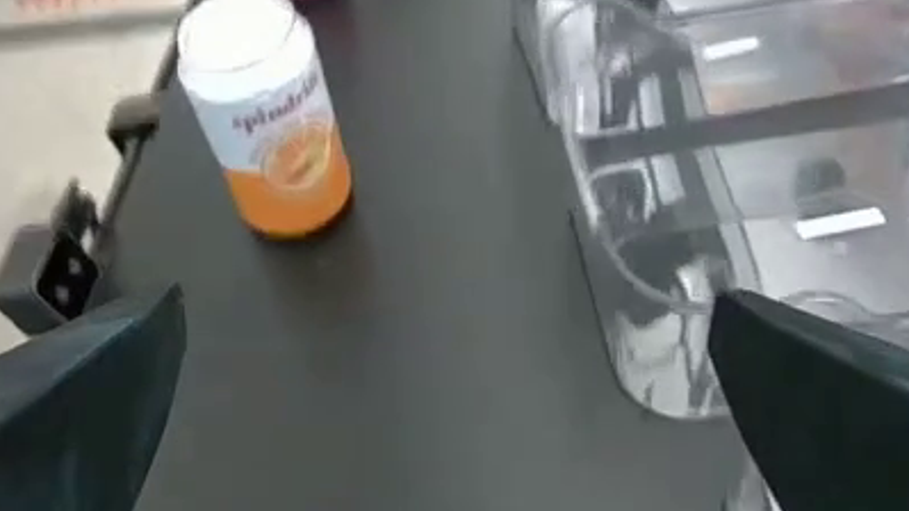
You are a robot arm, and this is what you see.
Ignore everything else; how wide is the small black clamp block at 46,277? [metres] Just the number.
0.051
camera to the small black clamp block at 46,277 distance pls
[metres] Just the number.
0.370
